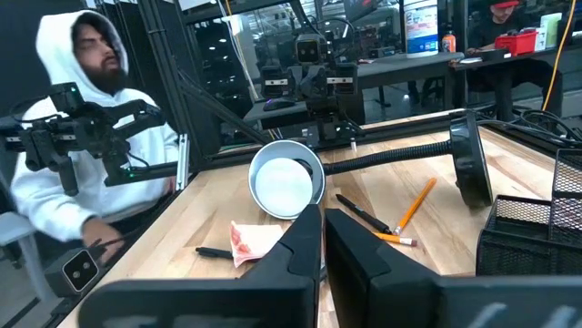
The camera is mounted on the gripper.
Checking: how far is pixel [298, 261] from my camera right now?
6.4 centimeters
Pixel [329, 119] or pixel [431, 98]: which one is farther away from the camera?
pixel [431, 98]
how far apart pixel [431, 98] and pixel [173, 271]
364.2 centimeters
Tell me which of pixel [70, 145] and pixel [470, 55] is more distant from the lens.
pixel [470, 55]
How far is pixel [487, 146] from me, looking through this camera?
58.1 centimeters
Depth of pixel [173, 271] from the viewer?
39.5 centimeters
